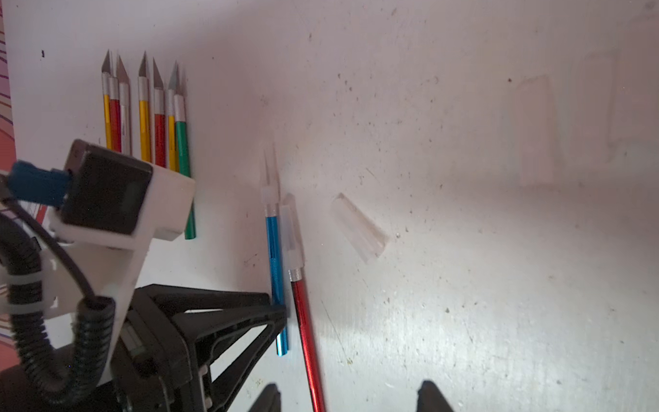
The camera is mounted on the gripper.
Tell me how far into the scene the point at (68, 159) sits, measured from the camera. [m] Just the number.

0.14

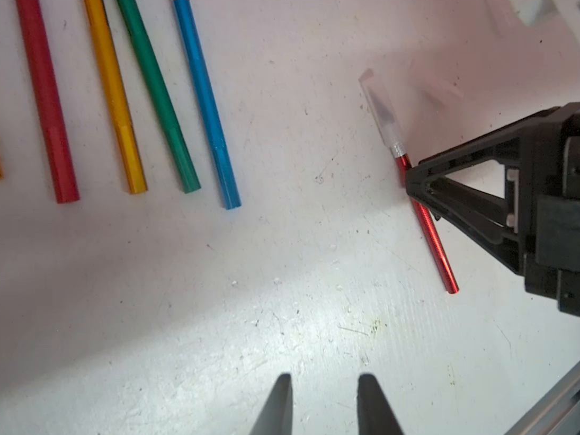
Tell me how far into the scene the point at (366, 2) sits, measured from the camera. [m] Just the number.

0.21

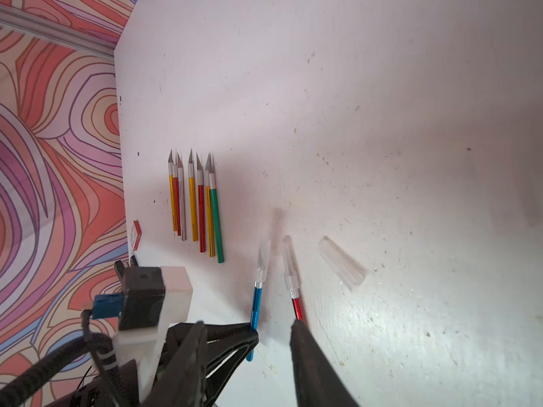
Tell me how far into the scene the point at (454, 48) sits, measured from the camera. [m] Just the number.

0.14

